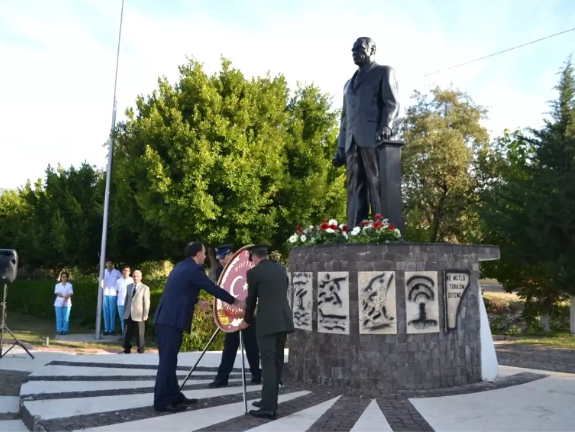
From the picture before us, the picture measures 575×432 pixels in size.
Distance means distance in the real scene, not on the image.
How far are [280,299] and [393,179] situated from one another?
3.11m

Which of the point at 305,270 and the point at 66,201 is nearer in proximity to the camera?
the point at 305,270

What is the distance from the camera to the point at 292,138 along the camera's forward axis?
2103 centimetres

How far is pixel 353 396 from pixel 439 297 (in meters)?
1.74

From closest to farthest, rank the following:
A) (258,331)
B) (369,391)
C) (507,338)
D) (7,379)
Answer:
1. (258,331)
2. (369,391)
3. (7,379)
4. (507,338)

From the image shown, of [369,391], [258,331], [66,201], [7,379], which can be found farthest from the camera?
[66,201]

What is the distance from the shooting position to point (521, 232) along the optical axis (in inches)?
660

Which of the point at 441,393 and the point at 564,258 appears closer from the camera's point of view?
the point at 441,393

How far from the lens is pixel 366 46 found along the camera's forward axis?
8659 mm

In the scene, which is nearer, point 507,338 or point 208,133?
point 507,338

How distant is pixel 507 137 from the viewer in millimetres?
30098

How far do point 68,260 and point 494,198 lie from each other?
19.4 metres

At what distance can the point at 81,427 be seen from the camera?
5215 millimetres

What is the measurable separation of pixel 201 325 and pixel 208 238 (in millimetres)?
6306

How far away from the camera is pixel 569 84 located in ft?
62.1

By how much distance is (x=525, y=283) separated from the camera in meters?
19.3

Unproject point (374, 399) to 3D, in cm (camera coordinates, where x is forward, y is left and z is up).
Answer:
(650, -108, -226)

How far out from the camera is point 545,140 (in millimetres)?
17881

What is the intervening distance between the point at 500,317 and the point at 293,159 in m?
10.5

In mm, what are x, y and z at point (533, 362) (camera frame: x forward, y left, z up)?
(10037, -4665, -2779)

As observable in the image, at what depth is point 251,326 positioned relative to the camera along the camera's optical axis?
7489mm

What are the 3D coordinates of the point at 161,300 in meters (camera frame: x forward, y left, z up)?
(6.28, 1.51, -1.01)

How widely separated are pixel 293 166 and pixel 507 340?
33.5 ft
